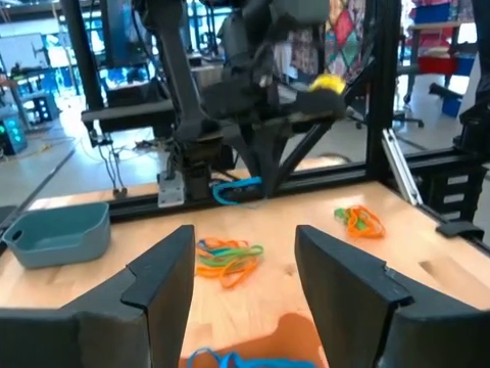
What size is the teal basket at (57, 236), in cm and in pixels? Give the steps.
Real span ≈ 15.2 cm
Edges: (6, 243), (109, 229)
Apparent span = sqrt((109 - 6)^2 + (243 - 229)^2) = 104 px
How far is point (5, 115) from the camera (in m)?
4.156
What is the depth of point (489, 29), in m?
0.616
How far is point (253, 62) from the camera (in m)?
0.348
